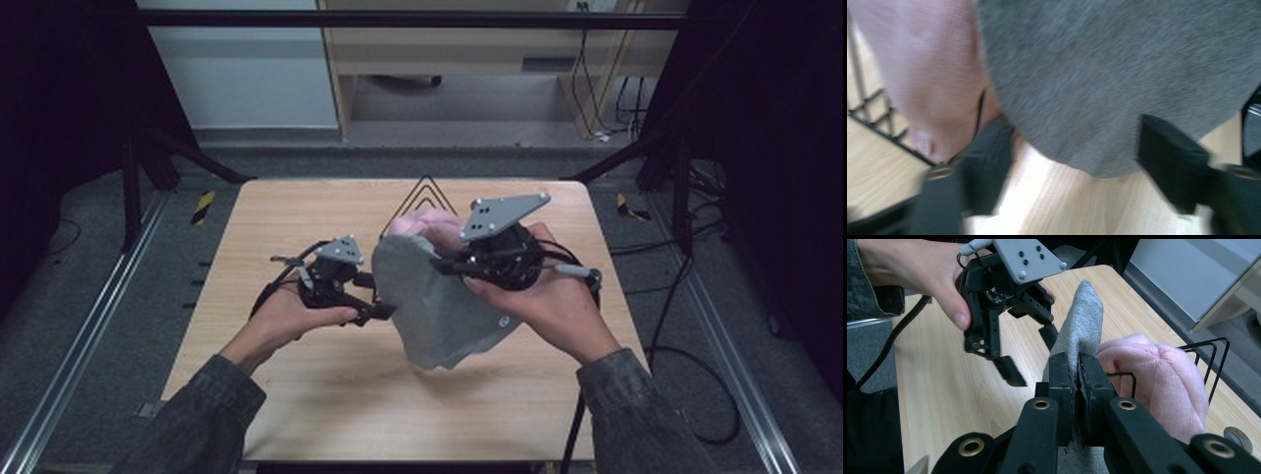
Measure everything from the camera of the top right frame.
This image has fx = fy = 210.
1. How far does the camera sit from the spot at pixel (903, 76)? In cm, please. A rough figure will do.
12 centimeters.
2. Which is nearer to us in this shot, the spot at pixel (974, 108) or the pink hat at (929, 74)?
The pink hat at (929, 74).
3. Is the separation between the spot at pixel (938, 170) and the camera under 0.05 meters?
No.
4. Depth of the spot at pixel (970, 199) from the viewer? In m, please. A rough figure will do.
0.07 meters.
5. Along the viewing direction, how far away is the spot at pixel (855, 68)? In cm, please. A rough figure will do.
25 centimeters.
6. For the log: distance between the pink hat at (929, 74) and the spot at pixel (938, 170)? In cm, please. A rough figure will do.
7 centimeters.
